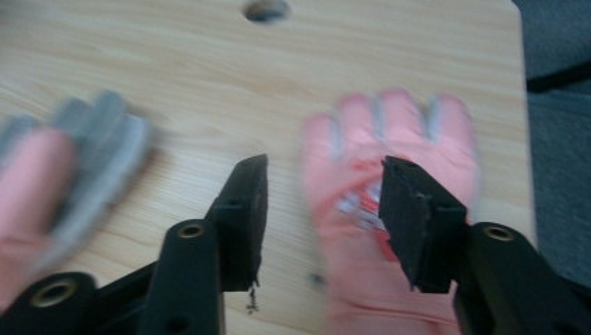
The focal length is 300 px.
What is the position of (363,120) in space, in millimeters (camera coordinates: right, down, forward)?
(44, -30, 194)

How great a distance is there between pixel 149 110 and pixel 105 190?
3.52 inches

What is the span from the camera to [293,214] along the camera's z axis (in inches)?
7.99

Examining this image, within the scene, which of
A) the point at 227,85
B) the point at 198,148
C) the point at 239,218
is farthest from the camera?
the point at 227,85

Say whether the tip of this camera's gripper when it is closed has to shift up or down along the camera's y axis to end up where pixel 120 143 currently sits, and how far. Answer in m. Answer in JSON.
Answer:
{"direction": "up", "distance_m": 0.023}

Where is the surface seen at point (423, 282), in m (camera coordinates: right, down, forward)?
(0.033, 0.029, 0.077)

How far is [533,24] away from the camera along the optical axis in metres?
1.245

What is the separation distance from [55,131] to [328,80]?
20.1 cm

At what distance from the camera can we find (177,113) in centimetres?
25.4

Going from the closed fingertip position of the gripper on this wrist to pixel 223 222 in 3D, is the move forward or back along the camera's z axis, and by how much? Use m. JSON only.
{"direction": "back", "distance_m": 0.039}

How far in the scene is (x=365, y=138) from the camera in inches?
7.18

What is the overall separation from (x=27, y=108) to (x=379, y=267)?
0.318 meters

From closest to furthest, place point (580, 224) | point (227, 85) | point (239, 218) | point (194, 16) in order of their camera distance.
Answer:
point (239, 218) < point (227, 85) < point (194, 16) < point (580, 224)

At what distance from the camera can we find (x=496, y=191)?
0.205m

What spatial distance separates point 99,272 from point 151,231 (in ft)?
0.124

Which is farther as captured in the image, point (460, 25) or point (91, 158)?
point (460, 25)

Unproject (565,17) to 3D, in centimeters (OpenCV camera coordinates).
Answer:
(112.5, -62.3, 125.8)

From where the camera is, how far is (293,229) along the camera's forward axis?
0.198m

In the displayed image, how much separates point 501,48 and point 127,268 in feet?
1.167

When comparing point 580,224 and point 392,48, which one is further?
point 580,224

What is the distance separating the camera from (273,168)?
222 mm

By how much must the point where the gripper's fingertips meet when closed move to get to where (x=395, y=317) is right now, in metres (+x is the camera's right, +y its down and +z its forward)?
(0.032, 0.055, 0.011)

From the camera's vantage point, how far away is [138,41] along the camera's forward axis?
0.308 metres

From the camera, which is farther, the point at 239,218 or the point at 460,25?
the point at 460,25

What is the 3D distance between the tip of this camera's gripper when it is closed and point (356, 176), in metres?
0.062

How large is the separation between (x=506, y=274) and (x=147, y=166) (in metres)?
0.230

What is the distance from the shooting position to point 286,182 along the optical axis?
216 millimetres
